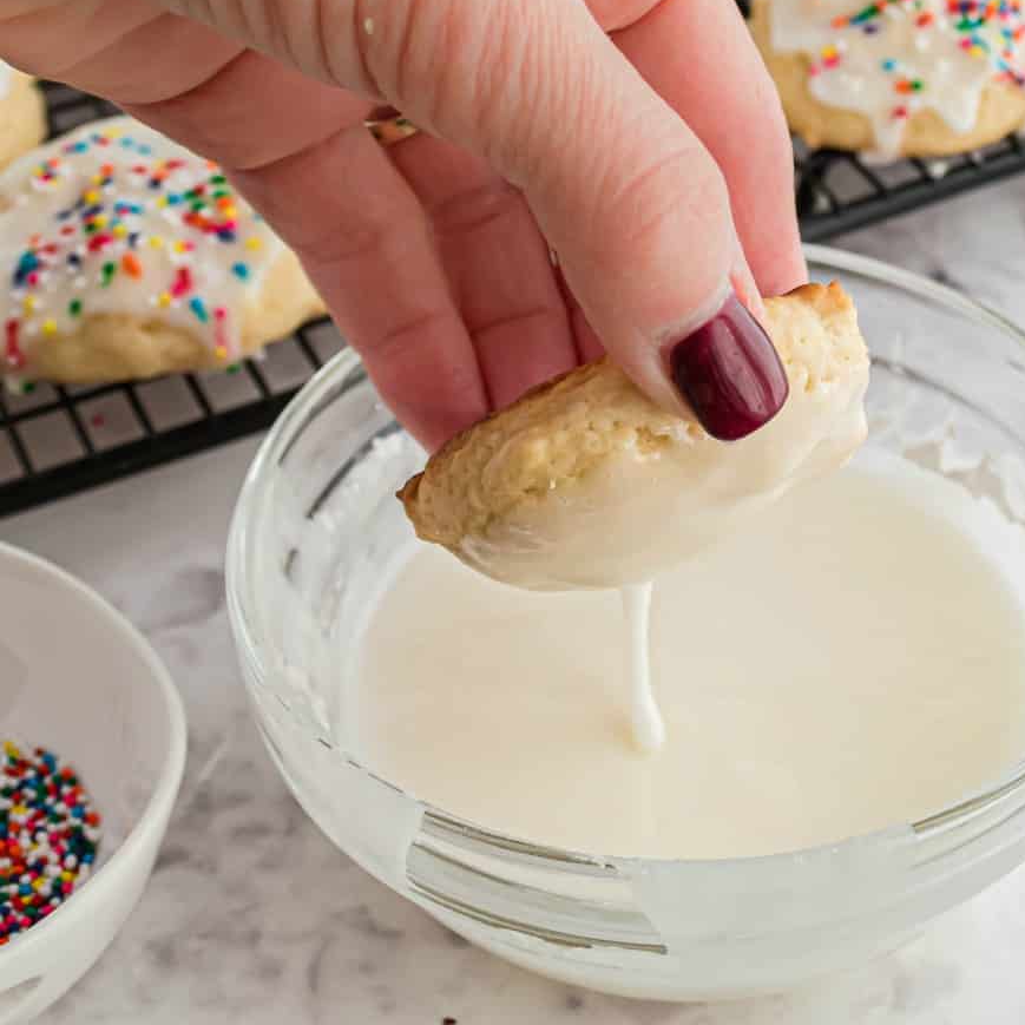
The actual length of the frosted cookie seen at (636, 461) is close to 6.3cm.
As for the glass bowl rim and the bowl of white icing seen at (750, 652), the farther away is the bowl of white icing.
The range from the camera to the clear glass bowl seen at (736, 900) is 35.7cm.
